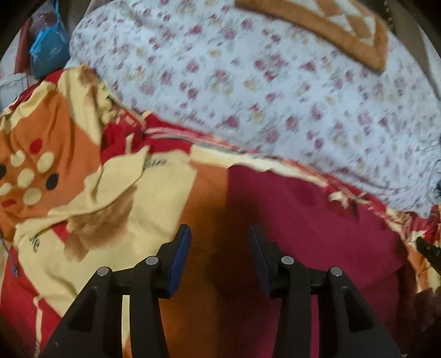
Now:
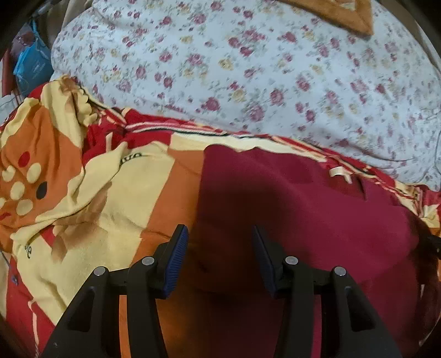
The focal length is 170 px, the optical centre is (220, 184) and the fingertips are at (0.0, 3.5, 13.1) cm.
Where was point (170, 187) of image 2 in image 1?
[193, 197]
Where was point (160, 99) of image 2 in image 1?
[183, 109]
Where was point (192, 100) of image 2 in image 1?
[214, 115]
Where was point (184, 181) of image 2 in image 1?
[206, 194]
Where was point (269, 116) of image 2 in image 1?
[282, 140]
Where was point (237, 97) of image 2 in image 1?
[256, 118]
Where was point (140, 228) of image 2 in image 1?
[168, 235]
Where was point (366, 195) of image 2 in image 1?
[359, 218]
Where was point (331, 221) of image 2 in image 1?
[329, 239]
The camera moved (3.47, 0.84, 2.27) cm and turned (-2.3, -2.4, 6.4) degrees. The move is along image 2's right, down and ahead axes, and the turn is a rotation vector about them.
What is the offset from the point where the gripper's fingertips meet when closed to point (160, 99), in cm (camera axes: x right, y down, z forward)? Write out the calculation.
Match in image 1: (183, 109)
Lens distortion: too large to triangulate
Depth ≈ 27.0 cm
Right of the camera ≈ -11.0 cm
Down from the camera ≈ -15.7 cm
Offset = (right, down, depth) - fingertips = (-11.0, -15.7, 27.0) - (0.0, 3.5, 13.1) = (-11.0, -19.2, 13.9) cm
Would closing now pinch that exact spot? no
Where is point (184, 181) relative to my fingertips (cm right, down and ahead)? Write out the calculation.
Match in image 1: (206, 194)
Lens distortion: small
Corrected for the turn = (206, 194) rotated by (2.3, 2.4, -6.4) degrees = (214, 188)
Disparity in x = 214 - 184 = 30 px
Pixels from centre = 214 - 220 = -6 px
Depth = (focal length · move right - pixels from centre · move ahead) / disparity = (170 · 3.47 - (-6) · 2.27) / 30 = (589.9 - (-13.62)) / 30 = 603.52 / 30 = 20.1 cm
Right of the camera ≈ -4.4 cm
Down from the camera ≈ -0.4 cm
Offset = (right, down, depth) - fingertips = (-4.4, -0.4, 20.1) - (0.0, 3.5, 13.1) = (-4.4, -3.9, 7.0) cm
Would closing now pinch that exact spot? no
